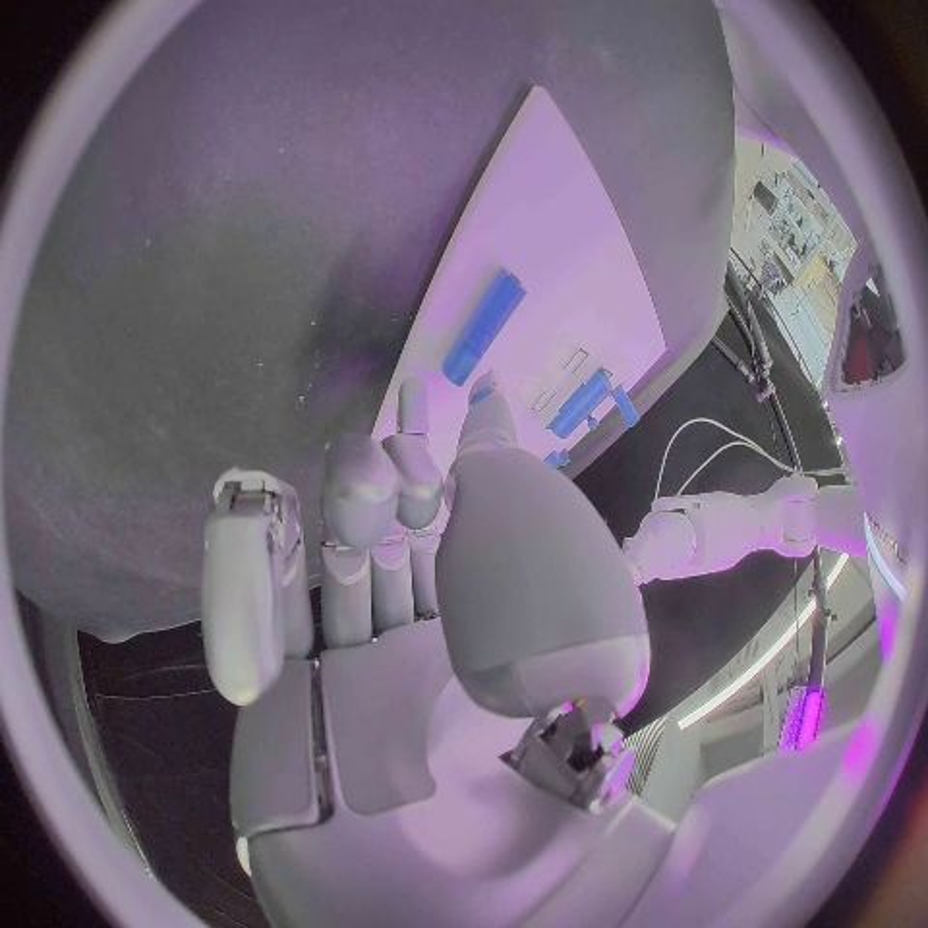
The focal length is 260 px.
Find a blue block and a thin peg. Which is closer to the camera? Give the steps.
Blue block: at (580, 403), depth ≈ 20.0 cm
Thin peg: at (484, 325), depth ≈ 11.4 cm
Comparison: 11.4 < 20.0
Closer to the camera: thin peg
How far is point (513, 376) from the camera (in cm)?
16.9
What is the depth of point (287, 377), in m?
0.098
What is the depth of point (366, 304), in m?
0.094
